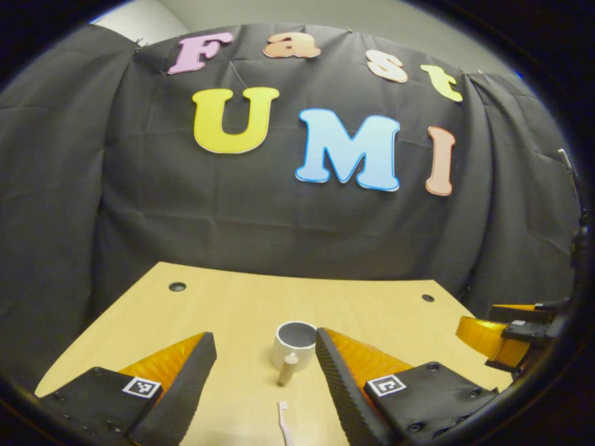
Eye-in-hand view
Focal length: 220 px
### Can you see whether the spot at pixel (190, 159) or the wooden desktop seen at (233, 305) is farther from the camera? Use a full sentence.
Of the spot at pixel (190, 159) and the wooden desktop seen at (233, 305), the one farther from the camera is the spot at pixel (190, 159).

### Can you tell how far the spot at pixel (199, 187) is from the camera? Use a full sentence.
The distance between the lens and the spot at pixel (199, 187) is 28.6 inches.

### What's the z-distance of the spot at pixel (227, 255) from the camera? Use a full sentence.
The distance between the lens and the spot at pixel (227, 255) is 30.9 inches.

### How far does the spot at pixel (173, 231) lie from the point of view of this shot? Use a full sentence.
The camera's distance to the spot at pixel (173, 231) comes out to 29.6 inches.

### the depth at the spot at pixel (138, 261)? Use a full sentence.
In this image, the depth of the spot at pixel (138, 261) is roughly 30.0 inches.

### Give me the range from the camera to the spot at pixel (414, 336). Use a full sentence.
The range from the camera to the spot at pixel (414, 336) is 18.3 inches.

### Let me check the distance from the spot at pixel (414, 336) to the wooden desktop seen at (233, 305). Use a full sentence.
Going straight from the spot at pixel (414, 336) to the wooden desktop seen at (233, 305) covers 21.5 inches.

